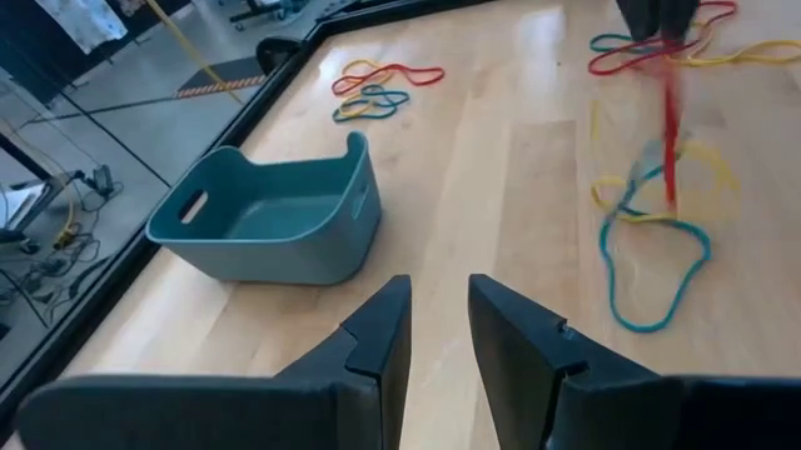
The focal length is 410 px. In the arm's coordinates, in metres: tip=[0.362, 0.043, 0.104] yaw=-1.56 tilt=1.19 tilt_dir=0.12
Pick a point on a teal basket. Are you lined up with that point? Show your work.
Teal basket: pixel (263, 223)
Spot straight below the gripper: (494, 444)
Offset right in the image ≈ -0.160 m
Offset up in the image ≈ 0.187 m
Image right, in the arm's axes = (cos(yaw), sin(yaw)) = (cos(-1.56), sin(-1.56)) = (0.011, -1.000)
Image up, in the arm's axes = (-sin(yaw), cos(yaw)) = (1.000, 0.011)
Move = offset right × image right + offset up × image up = -0.160 × (0.011, -1.000) + 0.187 × (1.000, 0.011) = (0.185, 0.162) m
Target = tip + move = (0.362, 0.043) + (0.185, 0.162) = (0.547, 0.205) m
Length of the move = √(0.185² + 0.162²) = 0.246 m
Lined up (within 0.02 m)? 0.246 ≥ 0.02, so no
